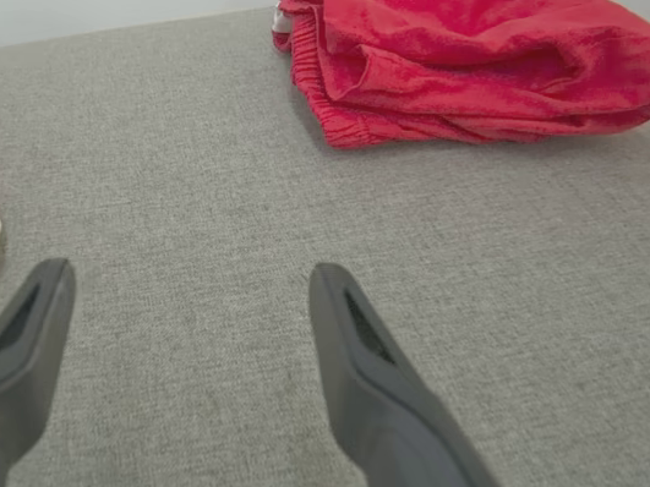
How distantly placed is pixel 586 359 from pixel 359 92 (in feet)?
0.379

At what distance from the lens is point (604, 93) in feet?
0.804

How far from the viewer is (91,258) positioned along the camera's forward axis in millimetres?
202

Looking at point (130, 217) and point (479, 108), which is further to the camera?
point (479, 108)

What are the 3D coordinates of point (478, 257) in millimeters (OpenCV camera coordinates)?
(50, 4, 219)

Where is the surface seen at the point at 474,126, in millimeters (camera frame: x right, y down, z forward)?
(57, -46, 249)

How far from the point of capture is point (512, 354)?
0.194 m

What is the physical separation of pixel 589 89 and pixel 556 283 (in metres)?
0.081

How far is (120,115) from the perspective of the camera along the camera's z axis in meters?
0.274

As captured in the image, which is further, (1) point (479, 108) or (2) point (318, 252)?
(1) point (479, 108)

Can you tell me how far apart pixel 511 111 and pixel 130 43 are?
229 millimetres

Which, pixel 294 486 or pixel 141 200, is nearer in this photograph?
pixel 294 486

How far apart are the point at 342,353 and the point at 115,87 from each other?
0.830 feet

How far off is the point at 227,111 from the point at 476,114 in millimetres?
108

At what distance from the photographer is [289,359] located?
18.3 cm

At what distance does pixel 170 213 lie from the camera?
0.727 feet

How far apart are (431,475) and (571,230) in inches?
6.85

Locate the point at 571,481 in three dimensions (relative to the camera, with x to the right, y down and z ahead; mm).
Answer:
(60, 59, 169)

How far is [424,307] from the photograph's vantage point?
201 millimetres

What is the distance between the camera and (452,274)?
21.2cm

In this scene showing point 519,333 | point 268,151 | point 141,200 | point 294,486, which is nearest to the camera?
point 294,486

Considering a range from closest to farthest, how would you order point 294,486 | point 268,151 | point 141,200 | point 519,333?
point 294,486 < point 519,333 < point 141,200 < point 268,151

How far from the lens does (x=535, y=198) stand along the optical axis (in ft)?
0.796
